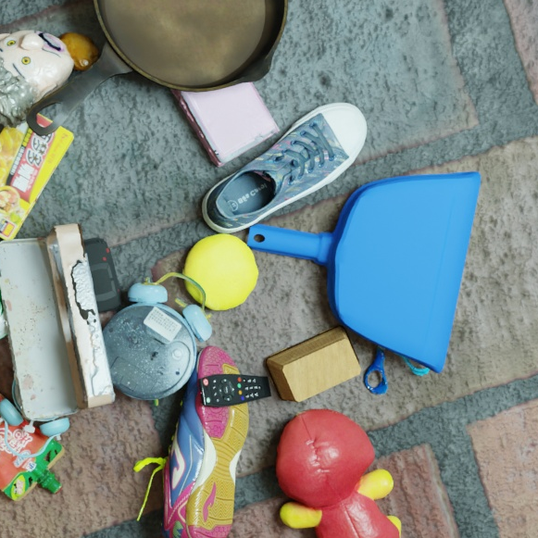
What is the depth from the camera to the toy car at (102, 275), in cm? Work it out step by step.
Opposite edges: (94, 237), (112, 310)
True size across the view ≈ 9.2 cm
Size in pixels = √((112 − 94)² + (310 − 237)²) = 75 px
Focal length ≈ 850 px
Distance from the camera = focal length × true size ÷ size in pixels = 850 × 9.2 ÷ 75 = 104.3 cm
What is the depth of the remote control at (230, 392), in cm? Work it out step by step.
Opposite edges: (201, 393), (269, 383)
True size across the view ≈ 8.4 cm
Size in pixels = √((269 − 201)² + (393 − 383)²) = 69 px
Distance from the camera = focal length × true size ÷ size in pixels = 850 × 8.4 ÷ 69 = 103.5 cm
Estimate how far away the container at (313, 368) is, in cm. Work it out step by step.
Opposite edges: (274, 384), (353, 348)
True size across the view ≈ 10.8 cm
Size in pixels = √((353 − 274)² + (384 − 348)²) = 87 px
Distance from the camera = focal length × true size ÷ size in pixels = 850 × 10.8 ÷ 87 = 105.5 cm
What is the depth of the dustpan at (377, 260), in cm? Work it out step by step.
Opposite edges: (246, 240), (470, 240)
True size across the view ≈ 27.3 cm
Size in pixels = 470 − 246 = 224 px
Distance from the camera = focal length × true size ÷ size in pixels = 850 × 27.3 ÷ 224 = 103.6 cm
